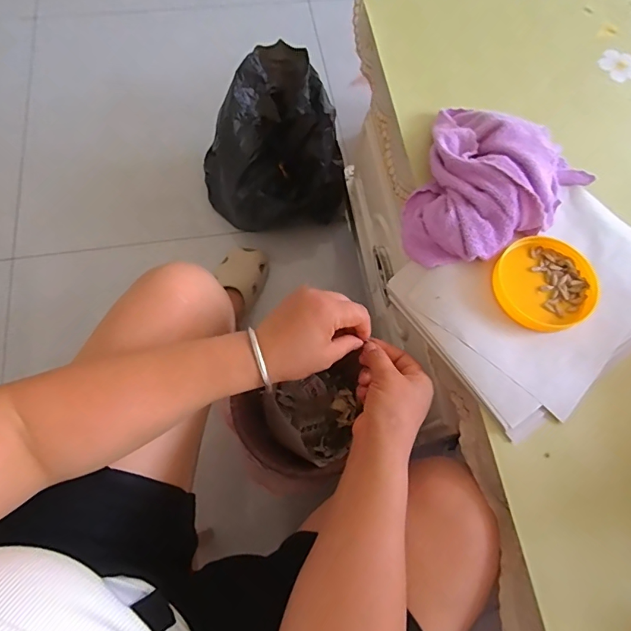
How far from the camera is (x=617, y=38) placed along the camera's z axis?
60.9 cm

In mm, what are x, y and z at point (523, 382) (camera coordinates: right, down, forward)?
(193, 63, 408)

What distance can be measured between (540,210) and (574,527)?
296mm

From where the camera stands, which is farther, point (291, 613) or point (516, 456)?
point (516, 456)

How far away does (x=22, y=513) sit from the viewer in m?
0.353

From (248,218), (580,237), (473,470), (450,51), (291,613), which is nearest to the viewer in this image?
(291,613)

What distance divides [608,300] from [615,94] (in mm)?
321

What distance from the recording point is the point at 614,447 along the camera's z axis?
1.339 feet

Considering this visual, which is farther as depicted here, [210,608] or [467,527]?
[210,608]

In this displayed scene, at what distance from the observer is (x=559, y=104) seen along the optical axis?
588mm

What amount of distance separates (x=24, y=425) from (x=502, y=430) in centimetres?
39.4

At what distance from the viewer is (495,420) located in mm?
403

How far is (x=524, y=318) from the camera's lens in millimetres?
431

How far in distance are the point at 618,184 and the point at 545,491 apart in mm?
382

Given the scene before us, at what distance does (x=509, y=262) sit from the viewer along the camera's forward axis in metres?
0.454

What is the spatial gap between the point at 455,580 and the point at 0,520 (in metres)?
0.366

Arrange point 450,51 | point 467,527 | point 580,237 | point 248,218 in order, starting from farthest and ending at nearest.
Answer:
point 248,218 → point 450,51 → point 580,237 → point 467,527

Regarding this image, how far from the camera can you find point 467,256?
0.442m

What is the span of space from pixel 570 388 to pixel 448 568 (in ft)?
0.646

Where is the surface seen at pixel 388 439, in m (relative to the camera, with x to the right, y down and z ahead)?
(0.062, 0.106, 0.376)

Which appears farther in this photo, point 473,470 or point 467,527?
point 473,470

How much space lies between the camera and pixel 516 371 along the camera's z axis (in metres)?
0.412

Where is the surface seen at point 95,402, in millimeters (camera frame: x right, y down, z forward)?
(-175, 69, 351)
